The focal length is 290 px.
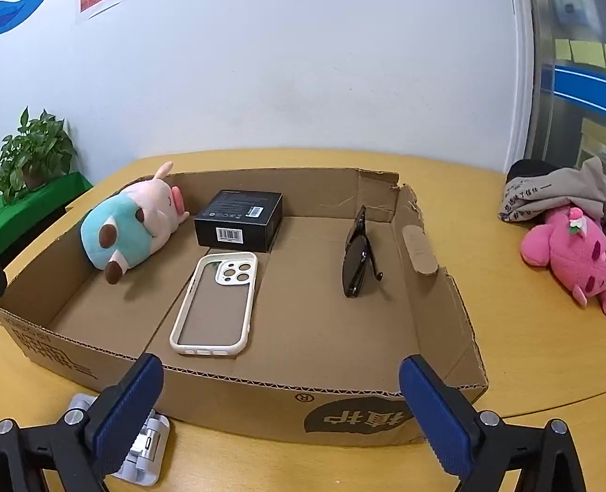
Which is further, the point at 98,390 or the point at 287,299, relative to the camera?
the point at 287,299

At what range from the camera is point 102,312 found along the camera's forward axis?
28.3 cm

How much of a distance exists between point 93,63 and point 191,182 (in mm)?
882

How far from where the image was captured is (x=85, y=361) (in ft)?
0.533

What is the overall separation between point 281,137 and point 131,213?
2.070 feet

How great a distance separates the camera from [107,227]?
0.274m

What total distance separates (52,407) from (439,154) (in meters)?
1.044

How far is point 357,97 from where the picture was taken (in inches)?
28.96

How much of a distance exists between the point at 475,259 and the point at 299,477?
38.3cm

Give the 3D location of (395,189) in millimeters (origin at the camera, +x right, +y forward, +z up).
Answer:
(144, 423, 88)

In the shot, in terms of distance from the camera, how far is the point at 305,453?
176 millimetres

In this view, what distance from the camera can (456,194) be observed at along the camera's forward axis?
0.602 meters

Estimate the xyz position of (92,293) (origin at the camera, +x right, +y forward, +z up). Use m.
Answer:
(-0.284, 0.309, -0.059)

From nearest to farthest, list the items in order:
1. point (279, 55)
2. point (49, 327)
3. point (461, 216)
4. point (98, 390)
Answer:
point (98, 390) → point (49, 327) → point (461, 216) → point (279, 55)

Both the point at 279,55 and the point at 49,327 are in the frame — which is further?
the point at 279,55

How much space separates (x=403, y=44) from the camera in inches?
23.59

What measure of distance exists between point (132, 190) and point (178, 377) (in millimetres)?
306

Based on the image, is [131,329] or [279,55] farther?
[279,55]

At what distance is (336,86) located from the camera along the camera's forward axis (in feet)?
2.388

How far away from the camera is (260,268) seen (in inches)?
14.09

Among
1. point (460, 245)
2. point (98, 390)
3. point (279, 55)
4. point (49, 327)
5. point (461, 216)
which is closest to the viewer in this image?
point (98, 390)

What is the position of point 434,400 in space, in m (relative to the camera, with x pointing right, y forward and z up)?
(0.043, 0.074, -0.047)

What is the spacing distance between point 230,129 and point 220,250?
62.0 cm
